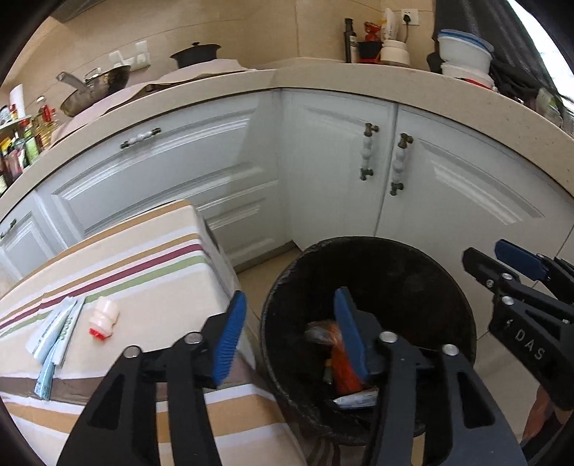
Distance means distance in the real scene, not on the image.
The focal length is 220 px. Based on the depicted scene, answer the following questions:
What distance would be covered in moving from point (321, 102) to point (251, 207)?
435 millimetres

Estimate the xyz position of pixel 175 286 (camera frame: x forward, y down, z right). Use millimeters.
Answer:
(182, 42, -106)

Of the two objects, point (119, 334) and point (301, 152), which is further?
point (301, 152)

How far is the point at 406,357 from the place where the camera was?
0.204ft

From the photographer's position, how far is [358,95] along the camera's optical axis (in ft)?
1.127

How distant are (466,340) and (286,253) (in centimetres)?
86.6

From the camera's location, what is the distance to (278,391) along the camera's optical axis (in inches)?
6.57

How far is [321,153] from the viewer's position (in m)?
0.532

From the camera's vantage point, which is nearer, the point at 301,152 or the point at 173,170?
the point at 173,170

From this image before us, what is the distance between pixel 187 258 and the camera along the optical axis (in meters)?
0.207

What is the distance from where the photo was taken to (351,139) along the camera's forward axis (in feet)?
1.376

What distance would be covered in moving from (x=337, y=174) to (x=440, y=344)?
432 mm

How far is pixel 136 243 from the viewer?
23.3cm

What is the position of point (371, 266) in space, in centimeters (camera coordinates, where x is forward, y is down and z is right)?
(32.8, 4.0, 12.8)

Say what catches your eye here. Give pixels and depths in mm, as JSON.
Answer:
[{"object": "trash", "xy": [340, 369], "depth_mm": 297}, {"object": "bin", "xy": [448, 287], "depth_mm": 248}]

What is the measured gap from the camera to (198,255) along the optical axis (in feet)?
0.693

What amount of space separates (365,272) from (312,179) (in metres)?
0.370

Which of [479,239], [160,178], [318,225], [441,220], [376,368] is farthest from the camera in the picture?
[318,225]
